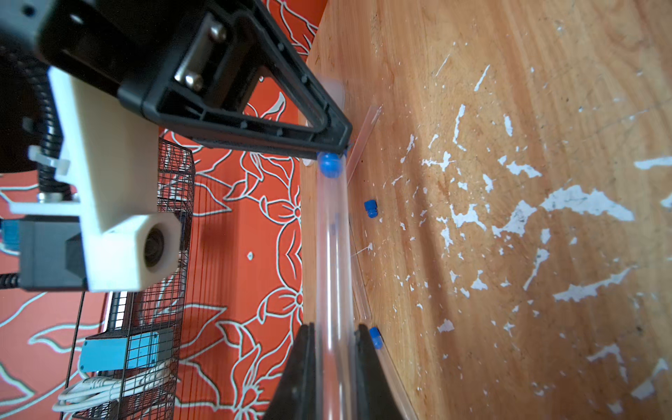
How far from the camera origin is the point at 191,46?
9.0 cm

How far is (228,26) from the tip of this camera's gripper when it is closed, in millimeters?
126

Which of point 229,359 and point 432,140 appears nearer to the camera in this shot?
point 432,140

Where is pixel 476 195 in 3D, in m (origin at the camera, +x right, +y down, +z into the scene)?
(0.107, -0.006, 0.185)

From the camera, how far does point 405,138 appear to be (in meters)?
0.26

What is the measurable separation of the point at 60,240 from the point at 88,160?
3.3cm

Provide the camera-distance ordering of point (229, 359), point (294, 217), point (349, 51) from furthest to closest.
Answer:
point (294, 217), point (229, 359), point (349, 51)

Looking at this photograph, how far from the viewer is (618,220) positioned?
11.7 centimetres

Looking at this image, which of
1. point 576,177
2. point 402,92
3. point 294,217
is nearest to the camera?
point 576,177

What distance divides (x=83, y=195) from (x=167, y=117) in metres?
0.04

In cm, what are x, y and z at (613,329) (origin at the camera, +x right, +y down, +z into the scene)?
(13.6, 5.9, 11.7)

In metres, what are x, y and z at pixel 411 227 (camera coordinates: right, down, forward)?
(0.075, 0.024, 0.251)

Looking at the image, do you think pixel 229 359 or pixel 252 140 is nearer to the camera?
pixel 252 140

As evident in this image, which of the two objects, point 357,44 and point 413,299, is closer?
point 413,299

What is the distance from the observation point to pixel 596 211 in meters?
0.12

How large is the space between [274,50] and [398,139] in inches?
7.78

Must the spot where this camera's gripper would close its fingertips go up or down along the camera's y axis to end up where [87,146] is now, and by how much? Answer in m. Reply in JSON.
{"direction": "up", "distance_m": 0.068}

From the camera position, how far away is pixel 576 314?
130 mm

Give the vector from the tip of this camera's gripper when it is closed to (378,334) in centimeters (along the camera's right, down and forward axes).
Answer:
(4.8, 10.3, 19.9)

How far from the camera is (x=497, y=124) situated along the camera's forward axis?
0.565ft

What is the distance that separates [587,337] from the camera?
12.6 centimetres

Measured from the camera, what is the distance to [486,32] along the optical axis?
0.18 metres

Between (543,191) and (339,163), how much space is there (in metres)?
0.13

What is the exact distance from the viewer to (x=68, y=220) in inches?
3.46

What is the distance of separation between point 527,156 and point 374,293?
22.2cm

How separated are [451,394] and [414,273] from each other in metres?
0.10

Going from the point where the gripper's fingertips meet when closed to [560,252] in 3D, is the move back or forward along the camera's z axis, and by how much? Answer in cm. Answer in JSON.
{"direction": "forward", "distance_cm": 4.2}
